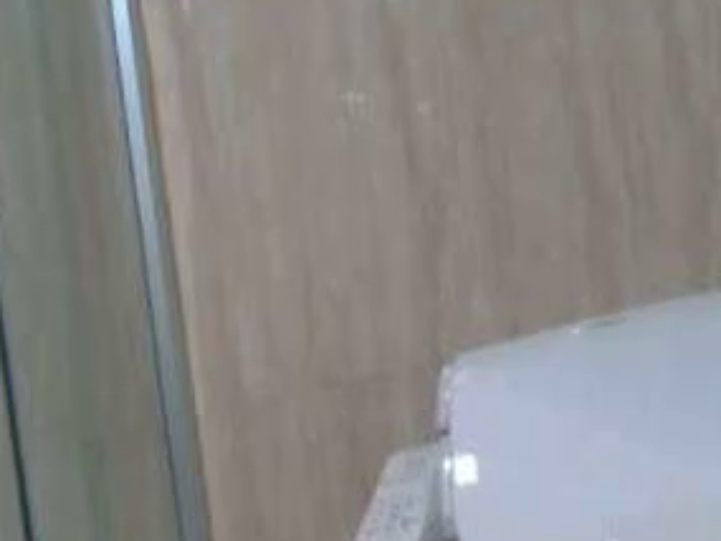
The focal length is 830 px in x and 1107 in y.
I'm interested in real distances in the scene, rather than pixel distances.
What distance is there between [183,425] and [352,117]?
40.2 cm

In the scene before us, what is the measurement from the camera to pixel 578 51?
45.69 inches

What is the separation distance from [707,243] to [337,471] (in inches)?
22.72

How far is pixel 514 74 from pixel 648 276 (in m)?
0.287

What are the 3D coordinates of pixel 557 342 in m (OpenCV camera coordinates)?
(0.206, 0.055, 0.837)

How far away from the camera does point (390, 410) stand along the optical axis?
1.166m

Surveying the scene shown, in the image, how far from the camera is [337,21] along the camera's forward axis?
1220mm

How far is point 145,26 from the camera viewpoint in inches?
49.75

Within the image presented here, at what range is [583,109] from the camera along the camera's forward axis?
1.153m

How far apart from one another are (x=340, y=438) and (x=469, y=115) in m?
0.389

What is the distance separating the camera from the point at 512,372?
2.670 feet

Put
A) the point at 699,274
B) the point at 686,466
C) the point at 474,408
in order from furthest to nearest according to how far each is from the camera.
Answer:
the point at 699,274, the point at 474,408, the point at 686,466

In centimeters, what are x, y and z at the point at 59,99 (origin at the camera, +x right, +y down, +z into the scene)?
(-40.6, -17.3, 125.5)

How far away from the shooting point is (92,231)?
1.229 meters

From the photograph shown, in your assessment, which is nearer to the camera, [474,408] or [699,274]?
[474,408]

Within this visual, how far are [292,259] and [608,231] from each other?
1.471ft

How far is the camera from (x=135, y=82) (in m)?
1.228

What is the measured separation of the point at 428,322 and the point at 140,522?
44.8 centimetres

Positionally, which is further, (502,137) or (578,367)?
(502,137)

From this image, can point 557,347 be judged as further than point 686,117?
No

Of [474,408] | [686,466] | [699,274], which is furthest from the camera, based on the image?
[699,274]

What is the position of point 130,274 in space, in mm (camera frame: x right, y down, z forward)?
(-311, 7, 1221)

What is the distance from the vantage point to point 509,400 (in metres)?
0.762
